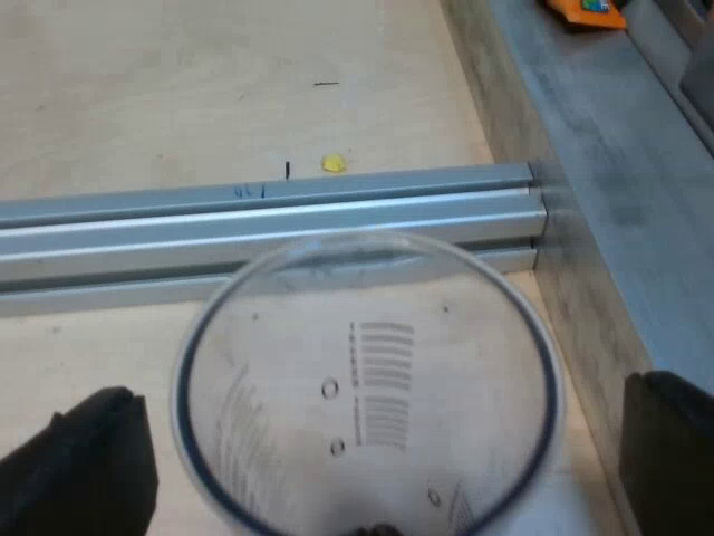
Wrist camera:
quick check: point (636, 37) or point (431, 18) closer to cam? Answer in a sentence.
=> Pretty sure it's point (636, 37).
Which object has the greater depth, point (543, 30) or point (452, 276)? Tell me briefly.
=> Probably point (543, 30).
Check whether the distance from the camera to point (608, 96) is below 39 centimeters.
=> Yes.
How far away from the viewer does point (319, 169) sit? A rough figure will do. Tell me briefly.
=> About 30 centimeters.
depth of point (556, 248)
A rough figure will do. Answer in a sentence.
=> Point (556, 248) sits about 23 centimeters away.
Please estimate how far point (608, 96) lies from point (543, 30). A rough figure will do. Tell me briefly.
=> approx 5 centimeters
